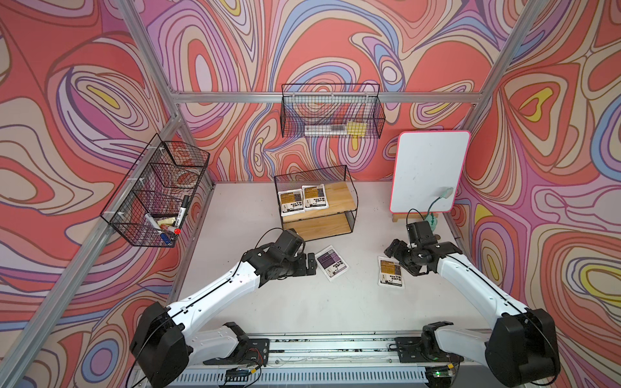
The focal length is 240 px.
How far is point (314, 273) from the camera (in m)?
0.71
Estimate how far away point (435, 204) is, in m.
0.94
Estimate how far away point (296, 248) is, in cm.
63.8
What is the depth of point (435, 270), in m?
0.60
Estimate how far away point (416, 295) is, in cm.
86.2
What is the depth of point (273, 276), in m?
0.58
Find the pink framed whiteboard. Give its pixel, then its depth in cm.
(422, 169), 96.3 cm
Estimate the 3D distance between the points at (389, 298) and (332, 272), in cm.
22.4
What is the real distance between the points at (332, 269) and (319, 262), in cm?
5.7
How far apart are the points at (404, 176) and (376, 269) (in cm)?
39.1
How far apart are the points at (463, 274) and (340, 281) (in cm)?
45.8
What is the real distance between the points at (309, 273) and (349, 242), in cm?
35.4
